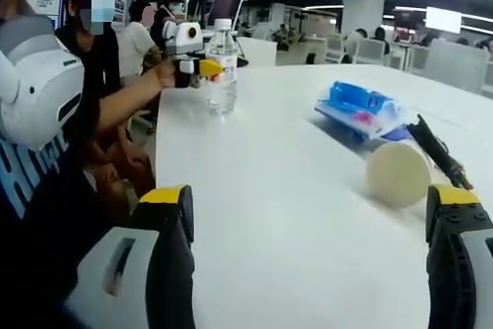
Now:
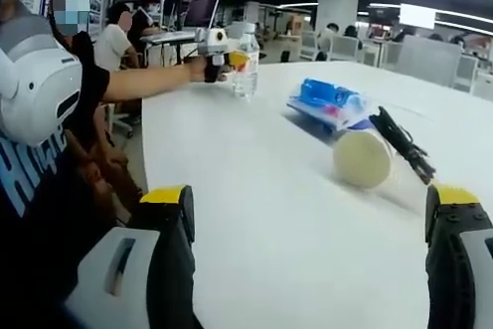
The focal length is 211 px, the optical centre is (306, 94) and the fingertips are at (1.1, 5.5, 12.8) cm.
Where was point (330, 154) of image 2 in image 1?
[362, 166]
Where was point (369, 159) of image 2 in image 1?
[407, 175]
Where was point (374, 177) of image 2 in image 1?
[411, 195]
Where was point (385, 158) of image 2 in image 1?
[426, 174]
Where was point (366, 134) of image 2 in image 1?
[405, 146]
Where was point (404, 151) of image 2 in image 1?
[445, 167]
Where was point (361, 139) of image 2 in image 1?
[399, 152]
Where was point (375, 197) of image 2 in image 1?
[409, 216]
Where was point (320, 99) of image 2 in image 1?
[351, 105]
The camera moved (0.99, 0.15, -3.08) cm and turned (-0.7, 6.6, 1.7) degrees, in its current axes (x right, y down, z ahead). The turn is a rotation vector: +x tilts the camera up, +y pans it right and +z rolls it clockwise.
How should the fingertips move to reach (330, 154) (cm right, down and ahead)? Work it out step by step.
Same point in image 1: (362, 166)
Lens distortion: small
Without the rotation = (362, 166) rotated by (0.7, -6.6, -1.7) degrees = (338, 160)
Disparity in x = 338 - 330 = 8 px, too small to triangulate
Estimated depth ≈ 30.7 cm
Right of the camera ≈ 3.6 cm
Down from the camera ≈ 9.0 cm
From the fingertips = (right, down, depth) - fingertips = (3.6, 9.0, 30.7) - (1.1, 5.5, 12.8) = (2.5, 3.5, 17.9) cm
Between the fingers? no
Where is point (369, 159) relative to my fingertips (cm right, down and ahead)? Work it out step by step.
Same point in image 1: (407, 175)
Lens distortion: too large to triangulate
Estimated depth ≈ 22.4 cm
Right of the camera ≈ 7.1 cm
Down from the camera ≈ 7.4 cm
From the fingertips = (right, down, depth) - fingertips = (7.1, 7.4, 22.4) - (1.1, 5.5, 12.8) = (6.0, 1.9, 9.6) cm
Between the fingers? no
